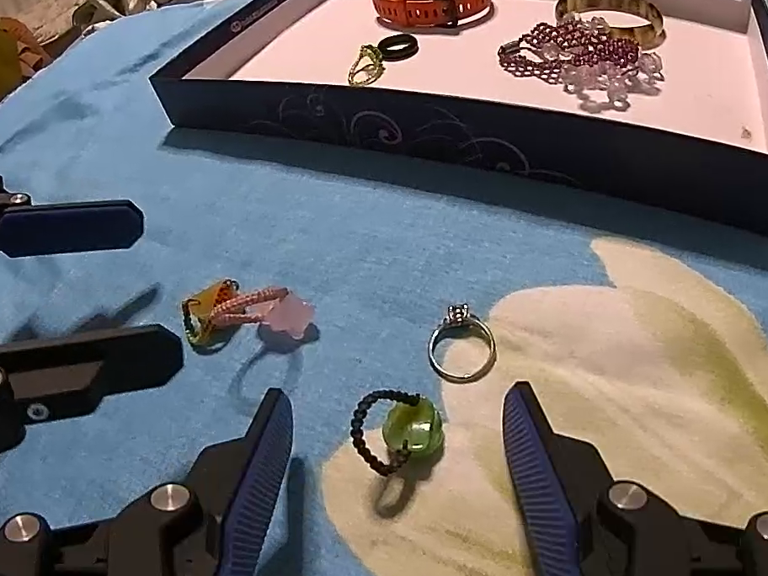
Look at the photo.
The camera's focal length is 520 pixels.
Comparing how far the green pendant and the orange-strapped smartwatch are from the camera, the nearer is the green pendant.
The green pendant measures 0.6 inches across.
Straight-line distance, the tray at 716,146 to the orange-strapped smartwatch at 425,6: 7.5 inches.
